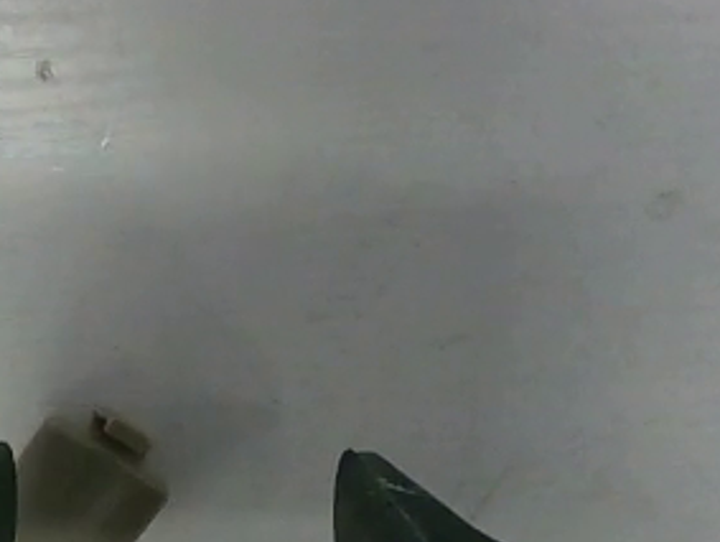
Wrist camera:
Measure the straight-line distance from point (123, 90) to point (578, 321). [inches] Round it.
approximately 3 in

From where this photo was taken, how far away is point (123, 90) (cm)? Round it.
approximately 15 cm

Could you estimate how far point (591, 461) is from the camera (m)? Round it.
approximately 0.18 m

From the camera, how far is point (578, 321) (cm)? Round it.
approximately 17 cm

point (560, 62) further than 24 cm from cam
no

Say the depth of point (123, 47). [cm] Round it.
approximately 15 cm

